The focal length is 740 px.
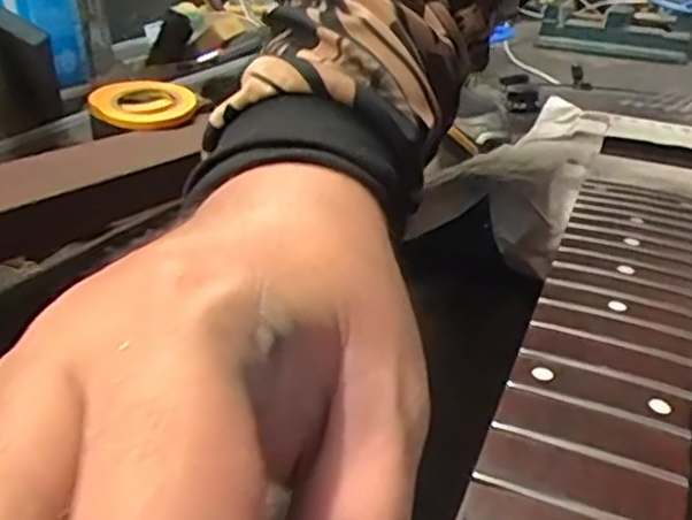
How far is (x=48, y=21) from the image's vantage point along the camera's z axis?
0.578m

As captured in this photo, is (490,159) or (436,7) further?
(490,159)

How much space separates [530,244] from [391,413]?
9.90 inches

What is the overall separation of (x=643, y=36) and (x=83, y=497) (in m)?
0.978

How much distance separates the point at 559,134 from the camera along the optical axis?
45.5 cm

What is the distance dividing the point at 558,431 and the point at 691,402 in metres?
0.046

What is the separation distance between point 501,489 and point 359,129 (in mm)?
108

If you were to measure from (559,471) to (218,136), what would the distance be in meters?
0.146

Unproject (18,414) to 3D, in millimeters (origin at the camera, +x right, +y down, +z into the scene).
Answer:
(-49, 23, 112)

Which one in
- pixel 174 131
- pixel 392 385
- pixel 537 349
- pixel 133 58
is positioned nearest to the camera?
pixel 392 385

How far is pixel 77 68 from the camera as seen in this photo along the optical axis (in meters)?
0.593

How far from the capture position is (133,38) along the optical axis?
686mm

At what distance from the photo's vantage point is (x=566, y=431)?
7.96 inches

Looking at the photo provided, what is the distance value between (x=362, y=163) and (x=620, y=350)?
104mm

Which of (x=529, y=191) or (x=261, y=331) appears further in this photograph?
(x=529, y=191)

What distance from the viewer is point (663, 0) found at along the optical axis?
97.8 centimetres

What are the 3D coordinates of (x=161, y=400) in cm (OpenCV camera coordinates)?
(-2.7, 2.1, 10.9)

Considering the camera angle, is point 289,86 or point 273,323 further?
point 289,86

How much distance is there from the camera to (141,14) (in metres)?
0.710

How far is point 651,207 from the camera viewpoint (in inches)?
13.49

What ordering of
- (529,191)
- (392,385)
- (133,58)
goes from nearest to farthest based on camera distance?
(392,385)
(529,191)
(133,58)

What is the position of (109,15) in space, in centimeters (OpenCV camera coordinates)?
(-20.5, -21.2, 64.3)

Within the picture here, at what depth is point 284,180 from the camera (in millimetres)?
204
